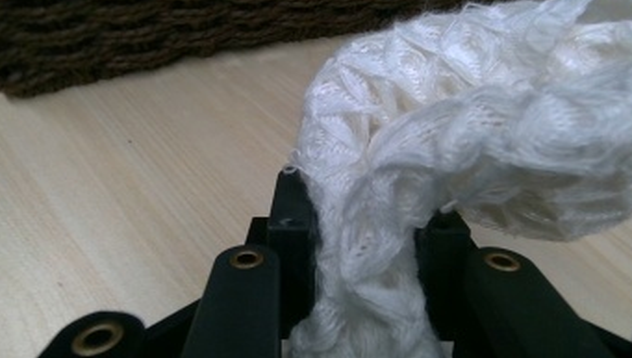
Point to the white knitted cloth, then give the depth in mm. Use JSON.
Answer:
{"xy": [492, 145], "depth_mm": 65}

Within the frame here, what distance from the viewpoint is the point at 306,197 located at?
0.08 m

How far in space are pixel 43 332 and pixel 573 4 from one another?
0.17 m

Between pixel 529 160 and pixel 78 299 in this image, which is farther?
pixel 78 299

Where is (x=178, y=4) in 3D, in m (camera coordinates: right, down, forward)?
(-0.060, -0.077, 0.173)

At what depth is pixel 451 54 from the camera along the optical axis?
76 millimetres

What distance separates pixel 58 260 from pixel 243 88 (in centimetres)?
10.6

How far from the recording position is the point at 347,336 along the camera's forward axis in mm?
79

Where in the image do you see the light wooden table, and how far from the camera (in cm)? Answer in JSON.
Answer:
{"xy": [86, 212], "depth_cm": 15.3}

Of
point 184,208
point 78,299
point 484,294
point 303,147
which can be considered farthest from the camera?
point 184,208

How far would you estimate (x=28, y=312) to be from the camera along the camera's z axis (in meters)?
0.13

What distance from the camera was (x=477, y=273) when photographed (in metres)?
0.07

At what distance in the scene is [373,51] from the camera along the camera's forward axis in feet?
0.28

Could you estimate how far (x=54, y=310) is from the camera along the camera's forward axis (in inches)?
5.32

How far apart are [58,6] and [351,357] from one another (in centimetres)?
16.5

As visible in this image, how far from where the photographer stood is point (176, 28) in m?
0.18

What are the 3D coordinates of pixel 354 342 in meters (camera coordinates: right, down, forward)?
(0.007, 0.031, 0.078)

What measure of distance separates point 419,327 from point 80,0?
168mm

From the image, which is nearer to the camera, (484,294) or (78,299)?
(484,294)
